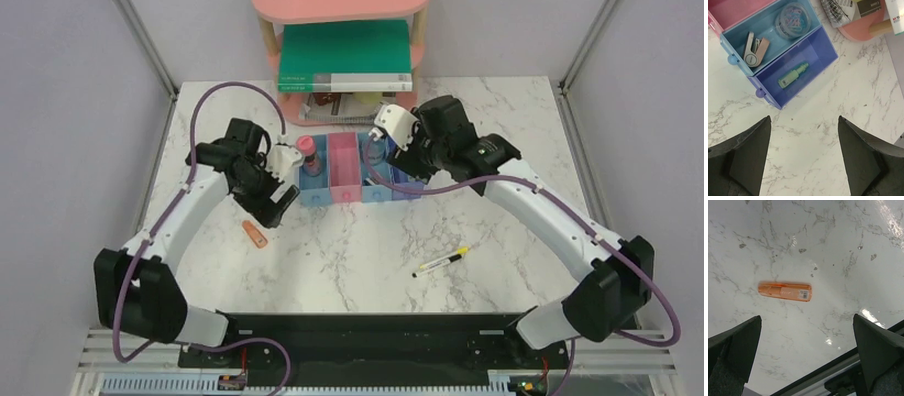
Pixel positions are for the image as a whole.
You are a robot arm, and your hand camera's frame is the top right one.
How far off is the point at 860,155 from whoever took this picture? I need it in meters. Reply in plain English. The camera sees the point at 860,155 at a depth of 0.089 m.
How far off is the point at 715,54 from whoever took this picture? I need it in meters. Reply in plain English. The camera sees the point at 715,54 at a depth of 0.293 m.
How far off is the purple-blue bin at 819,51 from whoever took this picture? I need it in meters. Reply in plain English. The camera sees the purple-blue bin at 819,51 at a depth of 0.372 m.
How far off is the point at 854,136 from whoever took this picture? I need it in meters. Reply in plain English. The camera sees the point at 854,136 at a depth of 0.098 m.
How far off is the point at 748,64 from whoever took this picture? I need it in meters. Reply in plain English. The camera sees the point at 748,64 at a depth of 0.293 m.
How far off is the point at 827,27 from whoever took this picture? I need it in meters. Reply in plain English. The camera sees the point at 827,27 at a depth of 0.399 m.
